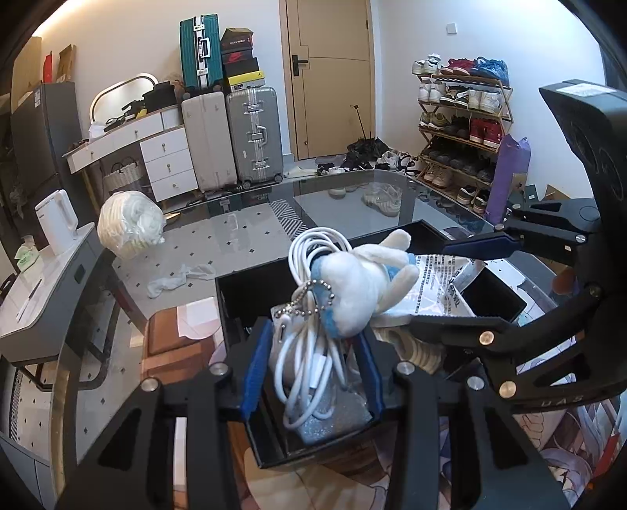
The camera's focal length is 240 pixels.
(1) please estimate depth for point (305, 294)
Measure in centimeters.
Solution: Roughly 10.9 centimeters
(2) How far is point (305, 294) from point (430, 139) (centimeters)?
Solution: Roughly 200.0 centimeters
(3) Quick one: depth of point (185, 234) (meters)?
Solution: Roughly 0.361 meters
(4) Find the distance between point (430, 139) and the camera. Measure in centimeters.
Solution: Roughly 157.5 centimeters
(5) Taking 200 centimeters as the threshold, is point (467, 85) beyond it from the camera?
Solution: Nope
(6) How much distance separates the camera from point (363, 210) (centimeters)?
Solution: Roughly 39.4 centimeters
